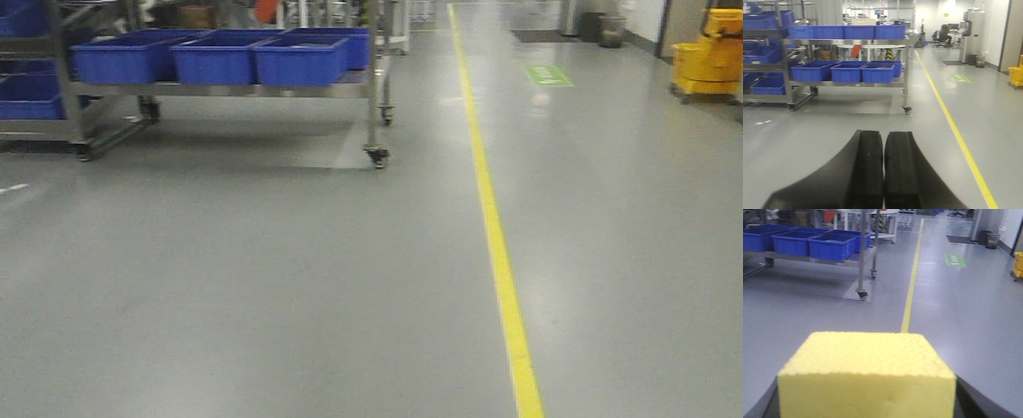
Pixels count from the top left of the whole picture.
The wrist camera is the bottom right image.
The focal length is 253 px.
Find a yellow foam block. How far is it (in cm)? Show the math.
Position in the image: (867, 403)
Edges: (779, 392), (955, 392)
Span in pixels = 955 − 779 = 176 px
Physical span ≈ 5.3 cm
Distance from the camera = focal length × physical span / span in pixels = 253 × 5.3 / 176 = 7.6 cm
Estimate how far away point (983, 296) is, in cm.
275.3
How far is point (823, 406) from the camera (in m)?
0.076
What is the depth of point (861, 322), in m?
2.146
